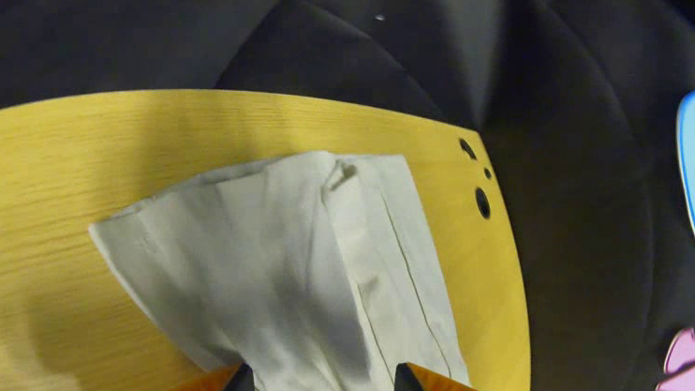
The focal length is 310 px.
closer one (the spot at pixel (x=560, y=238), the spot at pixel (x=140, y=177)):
the spot at pixel (x=140, y=177)
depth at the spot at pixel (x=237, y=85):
50 centimetres
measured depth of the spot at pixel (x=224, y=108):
17 centimetres
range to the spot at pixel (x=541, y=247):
50 centimetres
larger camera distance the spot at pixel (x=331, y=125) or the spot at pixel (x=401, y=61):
the spot at pixel (x=401, y=61)
